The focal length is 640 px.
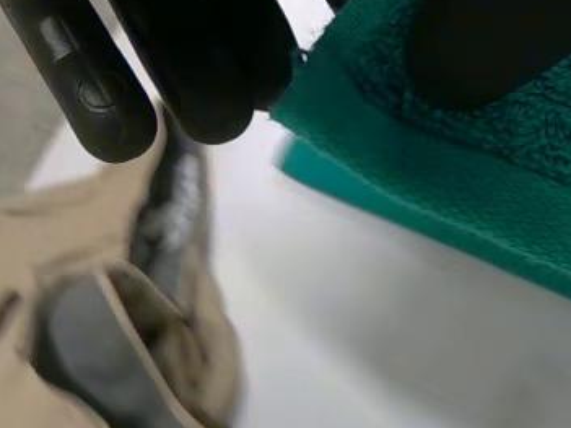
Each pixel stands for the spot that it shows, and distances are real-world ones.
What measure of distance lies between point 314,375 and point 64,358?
0.305 feet

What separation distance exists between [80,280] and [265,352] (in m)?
0.085

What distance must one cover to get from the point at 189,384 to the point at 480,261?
0.130 m

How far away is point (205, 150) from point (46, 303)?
0.174 m

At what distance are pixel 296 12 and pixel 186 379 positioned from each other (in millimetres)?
222

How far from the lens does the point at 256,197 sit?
0.328 metres

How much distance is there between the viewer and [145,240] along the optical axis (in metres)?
0.364

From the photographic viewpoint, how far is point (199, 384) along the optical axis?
10.81 inches

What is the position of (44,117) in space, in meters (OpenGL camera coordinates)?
(-0.248, 0.099, -0.650)

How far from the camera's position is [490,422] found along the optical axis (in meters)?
0.199

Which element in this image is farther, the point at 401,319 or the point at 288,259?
the point at 288,259

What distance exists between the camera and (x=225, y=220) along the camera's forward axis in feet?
1.109

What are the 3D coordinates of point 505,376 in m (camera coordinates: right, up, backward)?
(0.068, -0.050, -0.202)

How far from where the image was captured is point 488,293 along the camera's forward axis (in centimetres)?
21.9

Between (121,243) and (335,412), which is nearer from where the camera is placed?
(335,412)

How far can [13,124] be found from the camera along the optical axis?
2.090 feet

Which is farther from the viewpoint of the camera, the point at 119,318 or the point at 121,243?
the point at 121,243

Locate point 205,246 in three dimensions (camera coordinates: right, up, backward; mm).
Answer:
(-42, -16, -338)

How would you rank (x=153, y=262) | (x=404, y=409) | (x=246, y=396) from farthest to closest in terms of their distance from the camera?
1. (x=153, y=262)
2. (x=246, y=396)
3. (x=404, y=409)

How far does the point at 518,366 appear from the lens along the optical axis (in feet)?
0.659

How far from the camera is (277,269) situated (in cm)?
29.3

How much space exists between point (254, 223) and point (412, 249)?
9.7cm

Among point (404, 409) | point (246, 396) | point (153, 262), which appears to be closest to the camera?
point (404, 409)
